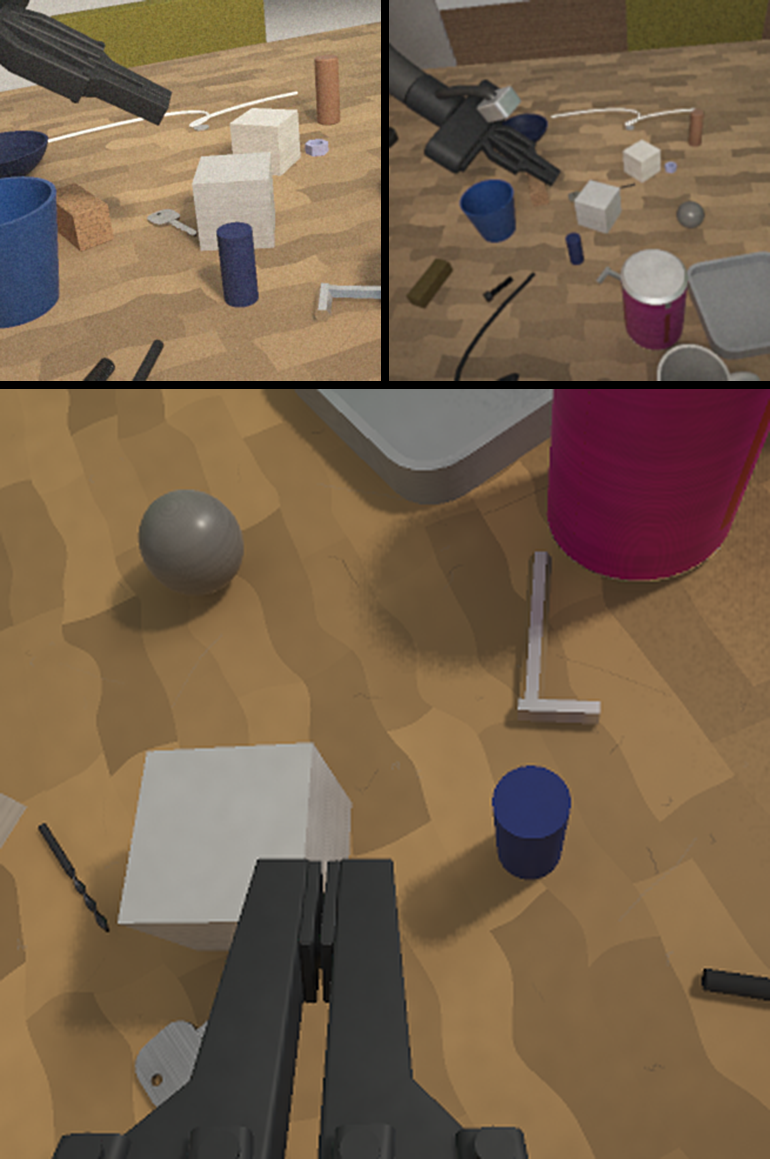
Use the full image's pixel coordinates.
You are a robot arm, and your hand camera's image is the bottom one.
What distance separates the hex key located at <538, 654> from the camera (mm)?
262mm.

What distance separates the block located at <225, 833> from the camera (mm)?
206mm.

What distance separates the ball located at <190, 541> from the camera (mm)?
276mm.

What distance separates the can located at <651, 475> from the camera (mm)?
222mm.

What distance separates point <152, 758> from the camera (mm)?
220mm.

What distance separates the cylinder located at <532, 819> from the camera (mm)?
196mm.

